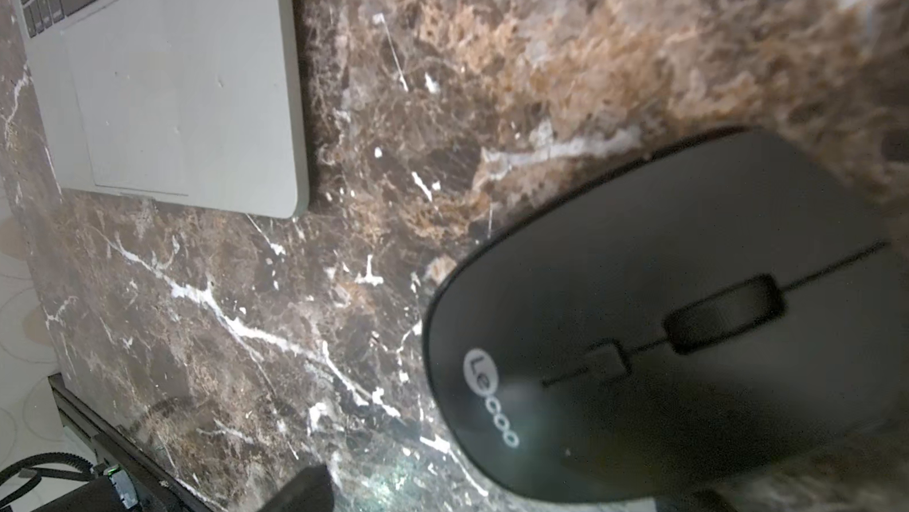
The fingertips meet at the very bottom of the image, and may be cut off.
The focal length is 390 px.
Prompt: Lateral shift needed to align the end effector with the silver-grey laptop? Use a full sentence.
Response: The horizontal offset in the image from the tool tip to the silver-grey laptop is 150 mm to the left.

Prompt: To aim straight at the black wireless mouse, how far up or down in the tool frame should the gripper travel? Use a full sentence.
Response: In the end effector's frame, the black wireless mouse's up/down displacement from the approach line is 49 mm up.

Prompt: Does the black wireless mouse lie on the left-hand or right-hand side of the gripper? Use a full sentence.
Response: For alignment with the black wireless mouse, the direction of travel is right.

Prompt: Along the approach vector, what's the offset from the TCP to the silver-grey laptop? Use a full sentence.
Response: Only counting the approach direction, the silver-grey laptop is forward of the fingertip plane by 132 mm.

